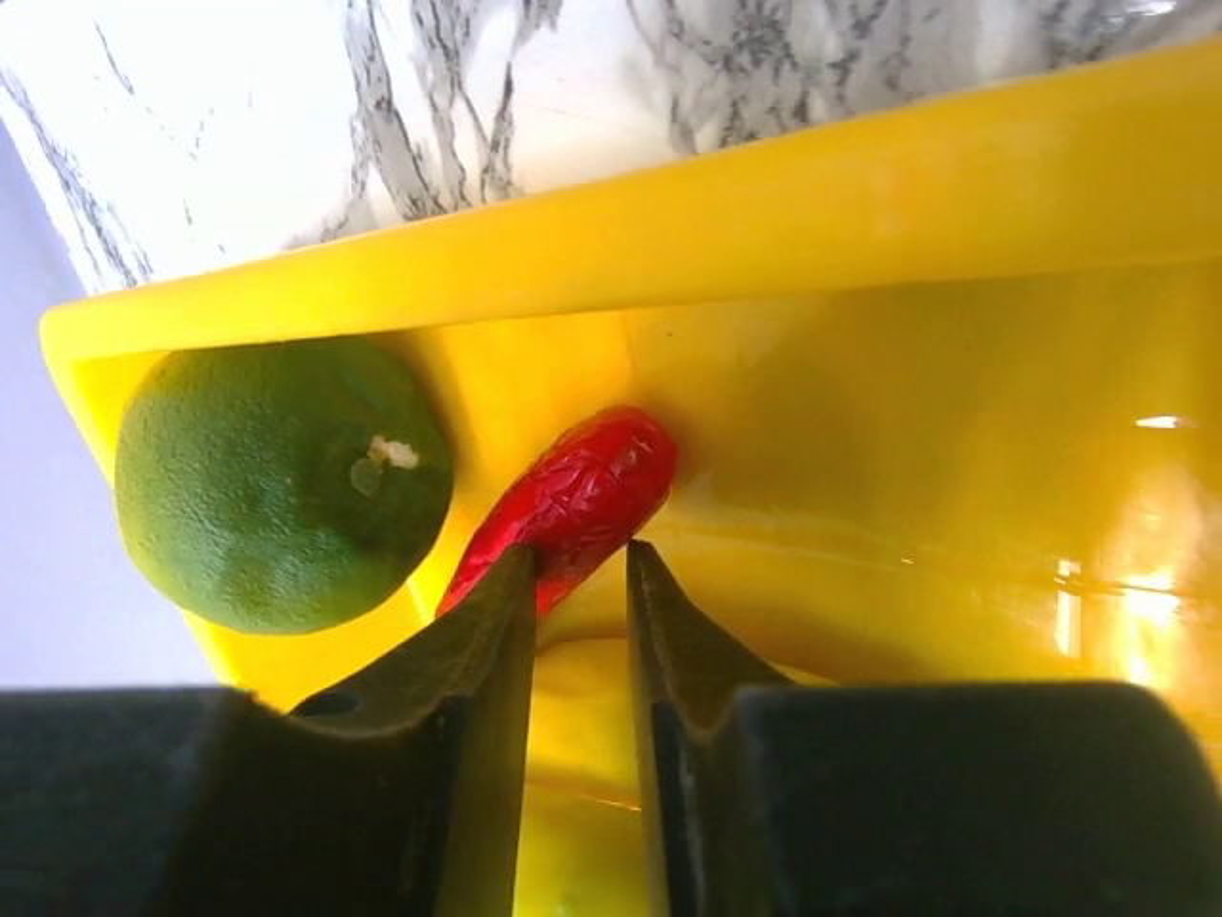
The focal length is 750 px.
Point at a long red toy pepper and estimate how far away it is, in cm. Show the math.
Pixel: (604, 476)
Endpoints: (514, 484), (596, 566)
Apparent span = sqrt((596 - 514)^2 + (566 - 484)^2) = 116 px
True span: about 2.3 cm
Distance from the camera = focal length * true span / apparent span = 750 * 2.3 / 116 = 14.9 cm
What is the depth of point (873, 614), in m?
0.142
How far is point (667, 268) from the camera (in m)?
0.065
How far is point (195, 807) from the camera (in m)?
0.036
